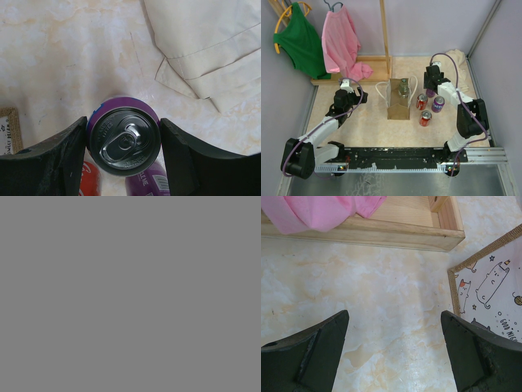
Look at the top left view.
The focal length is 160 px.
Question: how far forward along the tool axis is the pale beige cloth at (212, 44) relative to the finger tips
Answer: 10.8cm from the fingertips.

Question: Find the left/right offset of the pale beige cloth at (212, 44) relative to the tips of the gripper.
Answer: Close to 11.2cm to the right.

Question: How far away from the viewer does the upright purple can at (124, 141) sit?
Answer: It's about 12.3cm away.

